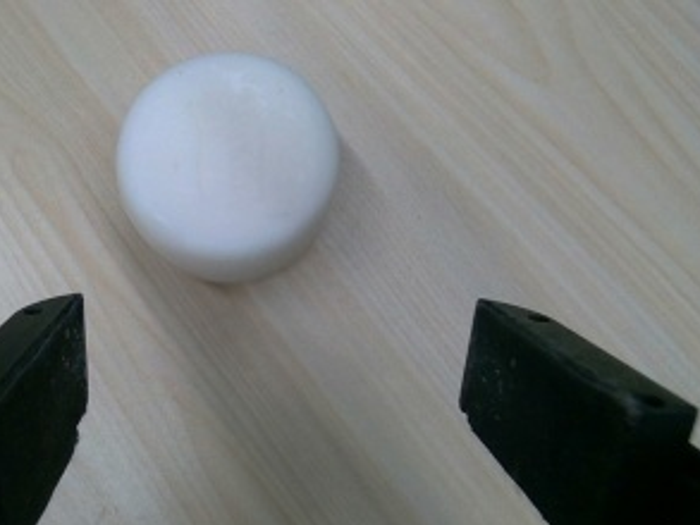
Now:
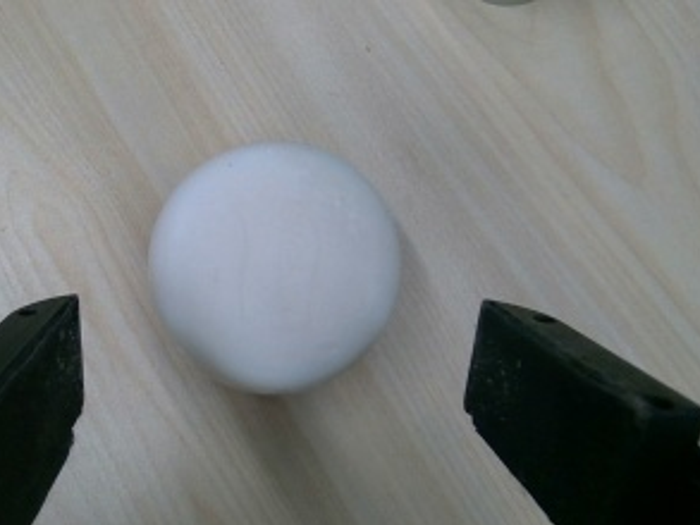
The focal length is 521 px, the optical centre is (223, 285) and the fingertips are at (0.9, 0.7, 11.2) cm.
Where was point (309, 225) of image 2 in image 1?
[252, 115]
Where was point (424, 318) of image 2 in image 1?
[371, 215]
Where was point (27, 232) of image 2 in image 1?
[7, 175]
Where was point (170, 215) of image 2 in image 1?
[130, 132]
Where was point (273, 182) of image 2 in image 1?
[217, 83]
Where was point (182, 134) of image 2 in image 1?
[140, 77]
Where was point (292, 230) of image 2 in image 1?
[238, 120]
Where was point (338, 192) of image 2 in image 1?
[275, 85]
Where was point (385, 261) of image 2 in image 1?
[321, 141]
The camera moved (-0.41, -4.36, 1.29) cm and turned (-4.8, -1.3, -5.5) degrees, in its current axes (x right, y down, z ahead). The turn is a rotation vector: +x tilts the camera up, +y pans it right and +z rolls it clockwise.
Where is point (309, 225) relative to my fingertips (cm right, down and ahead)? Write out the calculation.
Match in image 1: (252, 115)
Lens distortion: small
Corrected for the turn = (252, 115) rotated by (4.8, 1.3, 5.5) degrees = (284, 69)
Disparity in y = 69 - 225 = -156 px
Pixels from centre = 69 - 285 = -216 px
Depth = (focal length * move down - pixels from centre * move ahead) / disparity = (521 * (-4.36) - (-216) * 1.29) / (-156) = (-2271.56 - (-278.64)) / (-156) = -1992.92 / (-156) = 12.8 cm
Right of the camera = (x - centre x) * depth / focal length = (309 - 223) * 12.8 / 521 = 2.1 cm
Down from the camera = (y - centre y) * depth / focal length = (225 - 285) * 12.8 / 521 = -1.5 cm
Offset = (right, down, depth) - fingertips = (2.1, -1.5, 12.8) - (0.9, 0.7, 11.2) = (1.2, -2.2, 1.6) cm
Between the fingers? no
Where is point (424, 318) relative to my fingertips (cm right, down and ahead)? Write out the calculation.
Match in image 1: (371, 215)
Lens distortion: small
Corrected for the turn = (371, 215) rotated by (4.8, 1.3, 5.5) degrees = (394, 185)
Disparity in y = 185 - 318 = -133 px
Pixels from centre = 185 - 285 = -100 px
Depth = (focal length * move down - pixels from centre * move ahead) / disparity = (521 * (-4.36) - (-100) * 1.29) / (-133) = (-2271.56 - (-129)) / (-133) = -2142.56 / (-133) = 16.1 cm
Right of the camera = (x - centre x) * depth / focal length = (424 - 223) * 16.1 / 521 = 6.2 cm
Down from the camera = (y - centre y) * depth / focal length = (318 - 285) * 16.1 / 521 = 1.0 cm
Offset = (right, down, depth) - fingertips = (6.2, 1.0, 16.1) - (0.9, 0.7, 11.2) = (5.3, 0.3, 4.9) cm
Between the fingers? no
